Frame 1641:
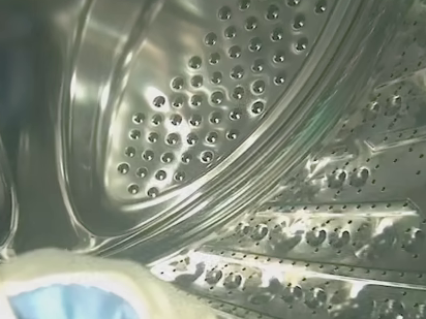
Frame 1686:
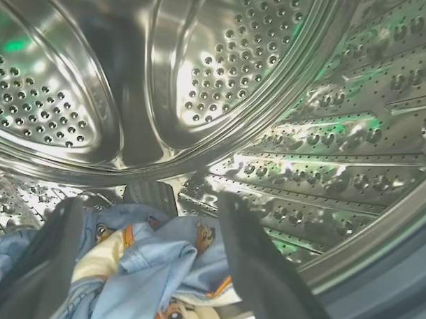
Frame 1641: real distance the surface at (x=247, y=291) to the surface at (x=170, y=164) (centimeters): 12
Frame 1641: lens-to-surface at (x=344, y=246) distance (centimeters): 35
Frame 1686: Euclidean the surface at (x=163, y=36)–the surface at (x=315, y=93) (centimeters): 18
